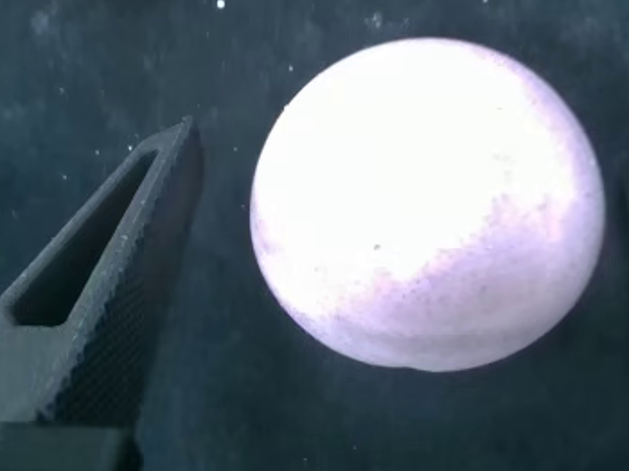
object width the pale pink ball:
2.5 inches
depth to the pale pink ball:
3.7 inches
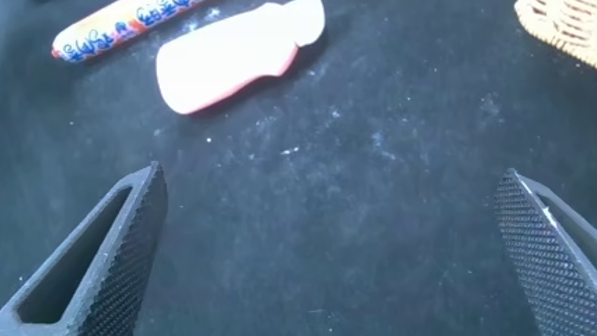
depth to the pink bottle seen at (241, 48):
11.6 inches
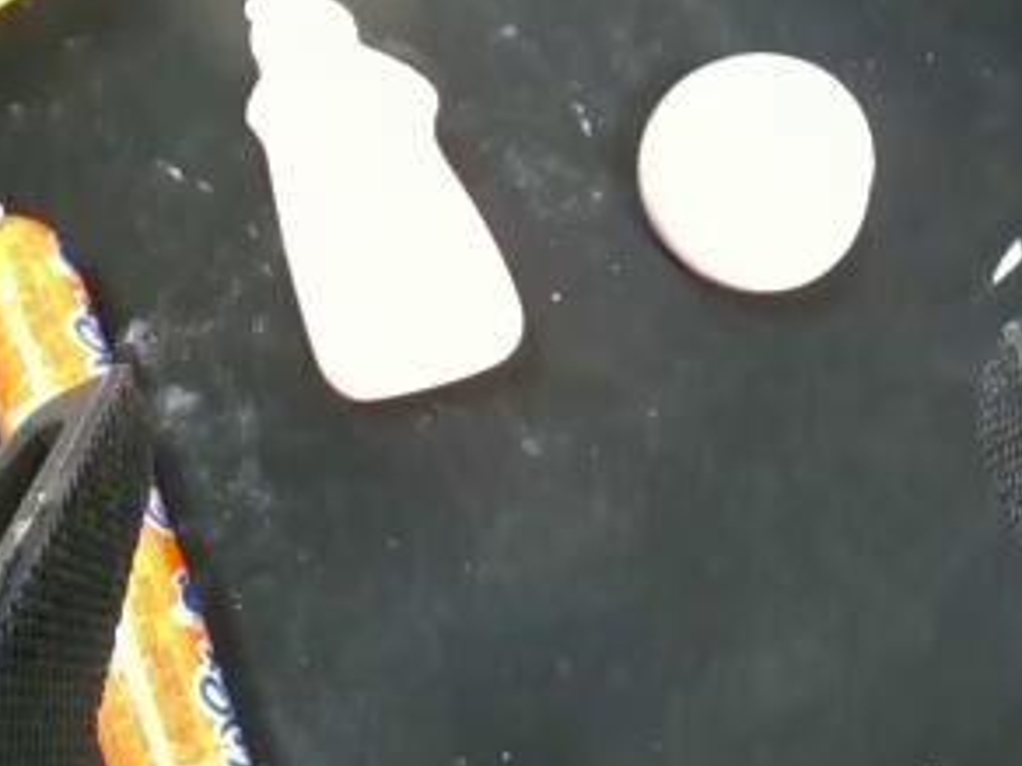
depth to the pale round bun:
12.6 inches
